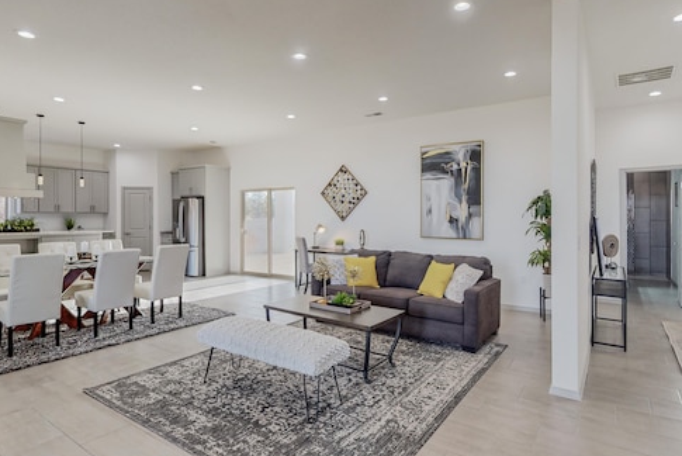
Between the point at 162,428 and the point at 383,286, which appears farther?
the point at 383,286

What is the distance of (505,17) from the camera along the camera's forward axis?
3.39m

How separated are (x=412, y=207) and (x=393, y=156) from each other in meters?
0.95

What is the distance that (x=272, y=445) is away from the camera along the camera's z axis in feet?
8.04

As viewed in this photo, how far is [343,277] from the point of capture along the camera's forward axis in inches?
213

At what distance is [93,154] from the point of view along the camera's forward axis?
30.3ft

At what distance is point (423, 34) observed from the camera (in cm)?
364

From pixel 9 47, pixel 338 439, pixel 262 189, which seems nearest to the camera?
pixel 338 439

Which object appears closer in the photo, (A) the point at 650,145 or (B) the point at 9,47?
(B) the point at 9,47

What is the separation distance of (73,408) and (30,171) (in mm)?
7318

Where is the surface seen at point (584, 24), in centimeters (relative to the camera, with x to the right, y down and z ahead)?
(200, -169, 350)

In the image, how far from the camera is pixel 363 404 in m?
3.00

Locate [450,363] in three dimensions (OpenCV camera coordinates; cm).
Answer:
(98, 123, 385)

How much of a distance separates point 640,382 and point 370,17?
369 cm

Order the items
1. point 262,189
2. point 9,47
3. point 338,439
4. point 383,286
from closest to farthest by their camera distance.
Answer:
point 338,439, point 9,47, point 383,286, point 262,189

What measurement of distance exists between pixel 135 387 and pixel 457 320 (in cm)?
302

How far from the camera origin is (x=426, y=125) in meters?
6.71

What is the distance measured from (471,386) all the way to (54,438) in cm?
295

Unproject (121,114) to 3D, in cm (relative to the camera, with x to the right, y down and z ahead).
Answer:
(-346, -178, 613)

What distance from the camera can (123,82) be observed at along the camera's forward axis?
15.3 feet

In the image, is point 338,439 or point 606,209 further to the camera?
point 606,209

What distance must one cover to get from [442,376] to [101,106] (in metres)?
5.66

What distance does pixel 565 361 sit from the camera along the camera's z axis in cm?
319
